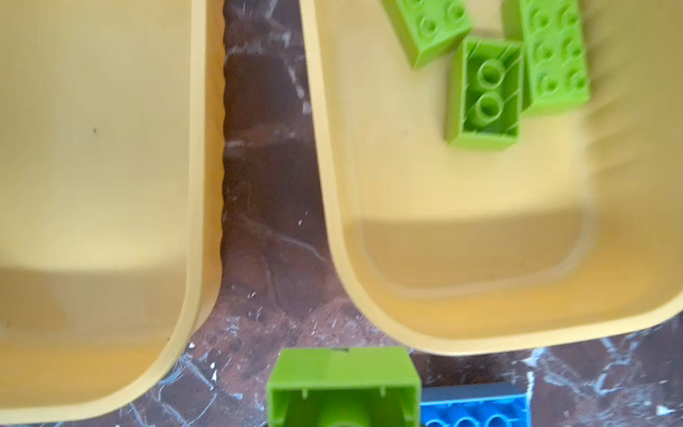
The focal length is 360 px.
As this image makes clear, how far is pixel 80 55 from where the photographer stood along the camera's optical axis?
209mm

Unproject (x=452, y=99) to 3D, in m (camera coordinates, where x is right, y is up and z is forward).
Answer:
(0.061, 0.057, 0.200)

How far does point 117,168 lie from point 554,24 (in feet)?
0.813

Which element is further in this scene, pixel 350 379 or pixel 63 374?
pixel 63 374

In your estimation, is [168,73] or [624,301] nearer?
[624,301]

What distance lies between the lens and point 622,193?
18.7 centimetres

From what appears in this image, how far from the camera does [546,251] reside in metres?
0.203

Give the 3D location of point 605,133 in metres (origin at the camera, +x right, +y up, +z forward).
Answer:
(0.143, 0.040, 0.195)

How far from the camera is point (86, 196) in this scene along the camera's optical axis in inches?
7.91

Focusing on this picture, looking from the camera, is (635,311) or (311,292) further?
(311,292)

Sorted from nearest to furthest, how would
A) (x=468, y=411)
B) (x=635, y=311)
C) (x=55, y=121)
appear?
(x=635, y=311) < (x=468, y=411) < (x=55, y=121)

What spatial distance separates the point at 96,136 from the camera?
0.671ft

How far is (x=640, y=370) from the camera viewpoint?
0.199m

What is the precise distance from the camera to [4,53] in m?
0.208

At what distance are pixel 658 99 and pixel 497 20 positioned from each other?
0.092 m

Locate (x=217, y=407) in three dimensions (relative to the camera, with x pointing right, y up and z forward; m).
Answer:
(-0.069, -0.101, 0.193)

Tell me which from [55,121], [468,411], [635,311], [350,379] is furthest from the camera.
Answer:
[55,121]

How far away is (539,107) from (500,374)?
14.0 cm

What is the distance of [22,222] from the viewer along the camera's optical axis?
19.9 centimetres

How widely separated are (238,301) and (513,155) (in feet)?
0.576

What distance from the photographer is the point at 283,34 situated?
21.6 centimetres

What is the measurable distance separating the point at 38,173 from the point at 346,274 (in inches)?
7.30

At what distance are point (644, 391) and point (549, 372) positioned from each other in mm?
57
